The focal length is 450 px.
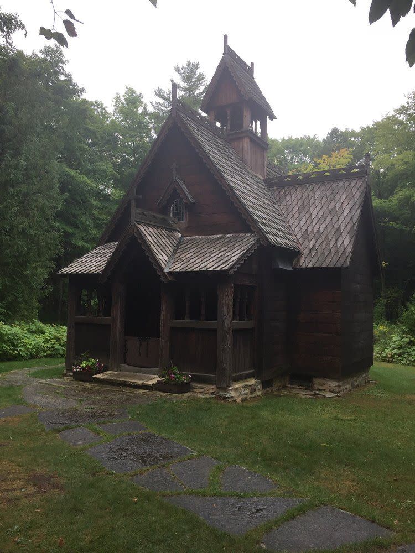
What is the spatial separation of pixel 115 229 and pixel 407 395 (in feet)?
33.6

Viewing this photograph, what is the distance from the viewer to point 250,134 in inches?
642

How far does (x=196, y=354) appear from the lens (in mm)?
11219

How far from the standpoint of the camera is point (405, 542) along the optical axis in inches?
163

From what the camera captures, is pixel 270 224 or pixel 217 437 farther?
pixel 270 224

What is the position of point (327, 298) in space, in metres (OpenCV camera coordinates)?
(3.46, 0.64, 12.78)

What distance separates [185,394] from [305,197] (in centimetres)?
825

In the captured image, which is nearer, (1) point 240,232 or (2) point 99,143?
(1) point 240,232

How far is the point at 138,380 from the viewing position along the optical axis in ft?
36.8

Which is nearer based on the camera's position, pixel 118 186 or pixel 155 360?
pixel 155 360

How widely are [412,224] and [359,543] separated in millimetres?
31942

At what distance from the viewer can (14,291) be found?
920 inches

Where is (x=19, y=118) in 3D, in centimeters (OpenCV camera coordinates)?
(-986, -830, 2330)

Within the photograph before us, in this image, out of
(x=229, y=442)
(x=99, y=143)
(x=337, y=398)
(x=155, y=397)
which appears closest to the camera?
(x=229, y=442)

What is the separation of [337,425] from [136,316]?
24.6 feet

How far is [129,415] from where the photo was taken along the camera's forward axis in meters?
8.46

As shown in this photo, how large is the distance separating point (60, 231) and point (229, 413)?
2305 cm

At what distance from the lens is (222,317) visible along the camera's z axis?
10617 millimetres

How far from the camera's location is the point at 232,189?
12086mm

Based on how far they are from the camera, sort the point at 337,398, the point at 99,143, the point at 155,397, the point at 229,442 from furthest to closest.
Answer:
the point at 99,143 > the point at 337,398 > the point at 155,397 > the point at 229,442

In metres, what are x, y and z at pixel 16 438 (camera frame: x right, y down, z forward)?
(-2.99, 2.53, 6.96)

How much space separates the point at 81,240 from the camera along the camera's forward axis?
30906 mm

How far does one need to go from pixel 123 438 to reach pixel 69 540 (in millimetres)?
3108
